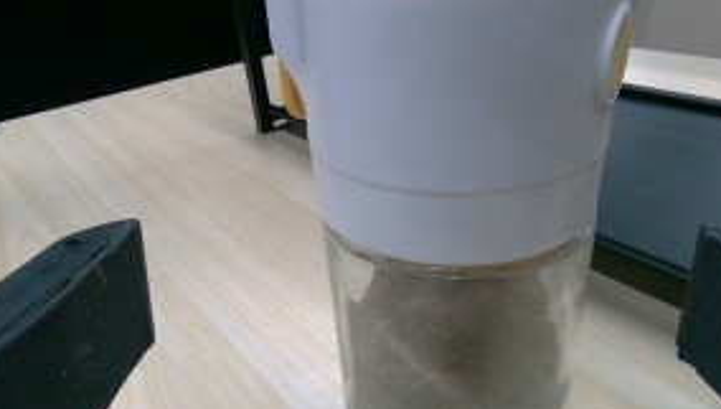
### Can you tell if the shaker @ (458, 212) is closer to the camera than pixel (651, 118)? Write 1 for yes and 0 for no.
1

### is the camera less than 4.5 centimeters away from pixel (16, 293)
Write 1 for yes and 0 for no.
0

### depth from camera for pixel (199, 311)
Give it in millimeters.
246 millimeters

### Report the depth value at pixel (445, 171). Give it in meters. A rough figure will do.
0.10 meters

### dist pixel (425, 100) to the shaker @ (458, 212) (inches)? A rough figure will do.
1 inch

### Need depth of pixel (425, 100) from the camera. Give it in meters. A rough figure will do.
0.09 meters

